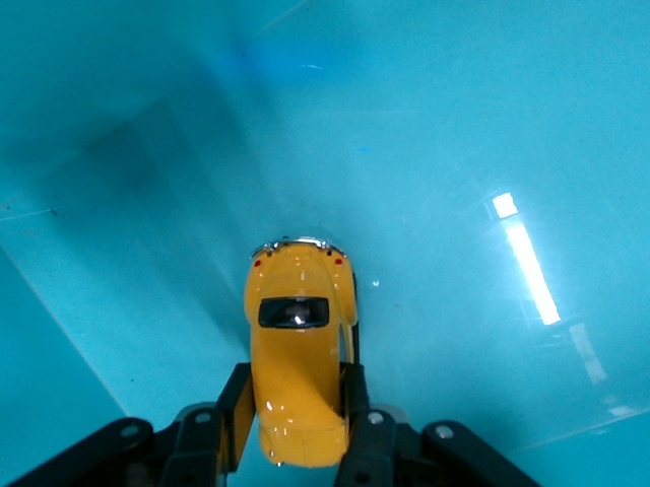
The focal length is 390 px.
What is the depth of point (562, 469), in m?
0.169
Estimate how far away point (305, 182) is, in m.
0.164
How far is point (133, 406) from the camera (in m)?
0.207
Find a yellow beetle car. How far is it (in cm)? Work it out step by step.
Pixel: (299, 294)
Opposite edges: (298, 238), (305, 466)
Size in pixels = √((305 − 298)² + (466 − 238)²) = 228 px
Actual size ≈ 8.8 cm
Distance = focal length × actual size ÷ size in pixels = 390 × 8.8 ÷ 228 = 15.1 cm
